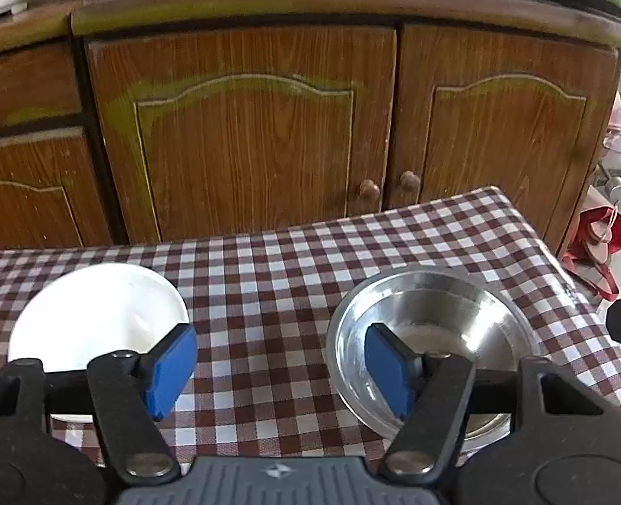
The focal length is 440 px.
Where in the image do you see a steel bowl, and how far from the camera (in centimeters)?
(432, 332), 36.5 centimeters

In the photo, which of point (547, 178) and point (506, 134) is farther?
point (547, 178)

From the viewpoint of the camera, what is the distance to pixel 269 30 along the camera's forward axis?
44.9 centimetres

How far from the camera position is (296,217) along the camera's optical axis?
0.612 m

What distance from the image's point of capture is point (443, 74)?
0.504 metres

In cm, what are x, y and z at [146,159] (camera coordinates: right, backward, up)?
(-20.9, -52.9, 11.8)

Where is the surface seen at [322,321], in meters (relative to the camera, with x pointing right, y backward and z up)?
(0.011, -0.390, -0.062)

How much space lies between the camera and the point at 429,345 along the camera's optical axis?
362 mm

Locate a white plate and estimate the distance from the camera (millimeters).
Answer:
(94, 314), 348 millimeters

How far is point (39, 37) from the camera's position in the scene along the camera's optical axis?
1.333ft

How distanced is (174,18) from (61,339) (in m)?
0.348

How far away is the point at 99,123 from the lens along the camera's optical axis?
0.510m

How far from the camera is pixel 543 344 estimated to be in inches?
14.12

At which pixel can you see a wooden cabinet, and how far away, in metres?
(248,136), 0.528 metres

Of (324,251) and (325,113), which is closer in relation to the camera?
(324,251)

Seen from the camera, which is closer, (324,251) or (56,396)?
(56,396)

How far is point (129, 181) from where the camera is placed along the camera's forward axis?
0.545m

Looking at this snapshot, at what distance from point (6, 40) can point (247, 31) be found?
0.303 metres

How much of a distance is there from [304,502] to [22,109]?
59.5 cm

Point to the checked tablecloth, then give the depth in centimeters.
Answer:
(260, 278), 43.3 centimeters

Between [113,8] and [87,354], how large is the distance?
1.200 ft
